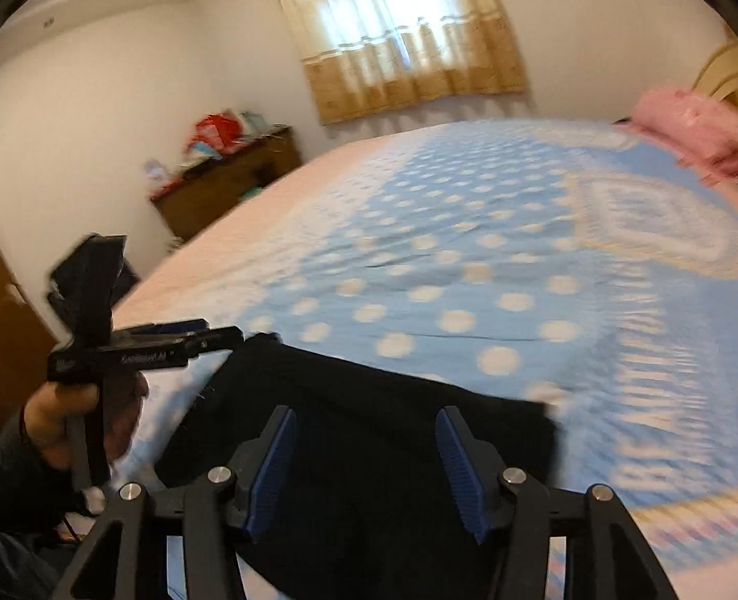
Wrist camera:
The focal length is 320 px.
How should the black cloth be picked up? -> Pinch a raised fold or edge of it and lift slowly so it doesn't drag the bedding along.
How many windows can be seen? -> There is one window in view.
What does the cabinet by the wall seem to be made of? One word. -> Wood
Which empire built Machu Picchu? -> The Inca Empire
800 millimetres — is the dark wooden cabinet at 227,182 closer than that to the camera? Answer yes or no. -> No.
